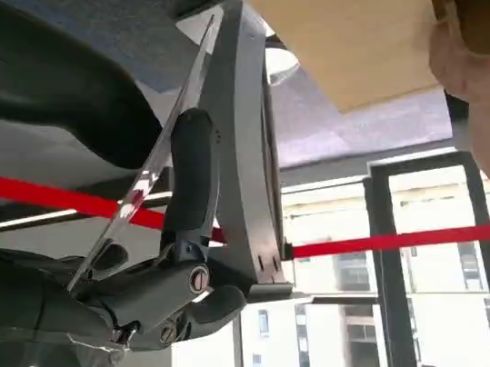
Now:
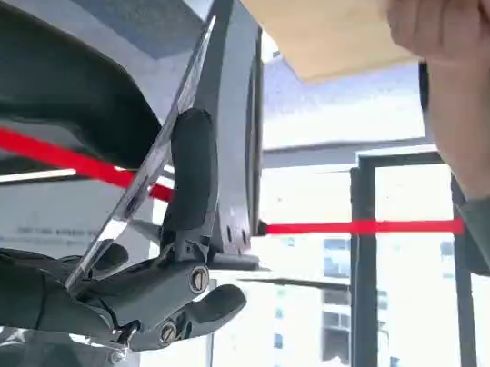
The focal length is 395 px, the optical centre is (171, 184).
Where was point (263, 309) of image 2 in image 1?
[286, 328]
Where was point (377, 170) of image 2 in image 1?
[390, 178]
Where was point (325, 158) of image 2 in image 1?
[336, 171]
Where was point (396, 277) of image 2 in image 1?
[421, 284]
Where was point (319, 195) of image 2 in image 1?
[332, 208]
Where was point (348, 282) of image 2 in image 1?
[372, 293]
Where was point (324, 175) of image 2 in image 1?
[337, 189]
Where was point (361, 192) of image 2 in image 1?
[376, 201]
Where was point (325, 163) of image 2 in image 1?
[337, 175]
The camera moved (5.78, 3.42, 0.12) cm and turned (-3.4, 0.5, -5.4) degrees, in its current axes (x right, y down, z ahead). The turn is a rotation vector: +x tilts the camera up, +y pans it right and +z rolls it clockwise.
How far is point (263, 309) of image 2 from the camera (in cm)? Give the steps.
In image 1: (286, 328)
Lens distortion: small
Without the rotation = (286, 328) rotated by (3.4, -0.5, 5.4) degrees = (267, 311)
Shift in x = 267 - 263 = 4 px, too small to triangulate
Depth by eye ≈ 338.2 cm
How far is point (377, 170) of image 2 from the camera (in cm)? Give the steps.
In image 1: (390, 178)
Lens distortion: small
Without the rotation = (390, 178) rotated by (3.4, -0.5, 5.4) degrees = (386, 175)
Shift in x = 386 - 377 = 9 px, too small to triangulate
Depth by eye ≈ 317.6 cm
